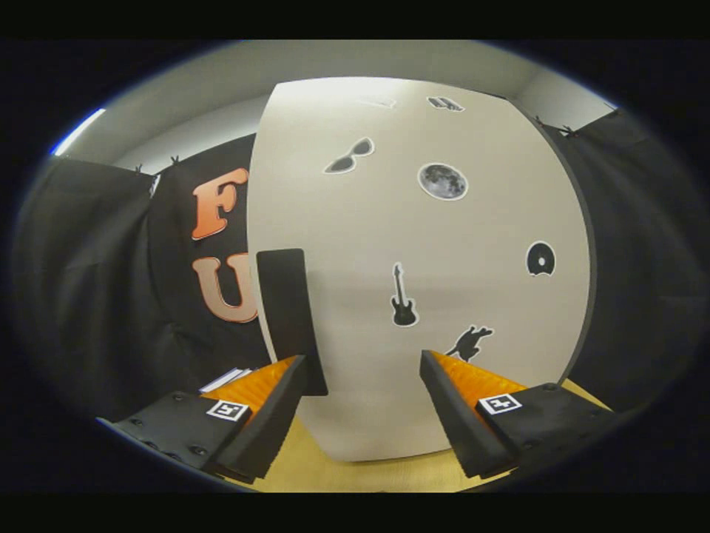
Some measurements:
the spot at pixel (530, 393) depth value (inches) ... 3
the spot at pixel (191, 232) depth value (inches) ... 32
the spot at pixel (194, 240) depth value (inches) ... 32
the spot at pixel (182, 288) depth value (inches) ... 32
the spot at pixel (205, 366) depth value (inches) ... 32
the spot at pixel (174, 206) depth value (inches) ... 32
